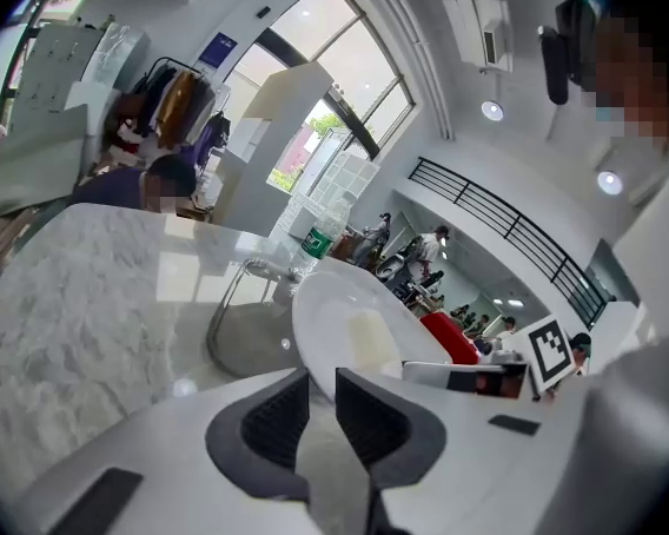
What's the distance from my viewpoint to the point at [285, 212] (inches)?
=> 130.2
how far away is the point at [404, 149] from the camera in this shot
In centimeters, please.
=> 409.8
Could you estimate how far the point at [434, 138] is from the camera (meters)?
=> 4.429
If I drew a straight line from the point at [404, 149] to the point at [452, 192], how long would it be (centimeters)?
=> 169.1
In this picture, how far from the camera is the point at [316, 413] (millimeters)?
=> 172
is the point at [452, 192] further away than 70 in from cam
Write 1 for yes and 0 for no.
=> 1
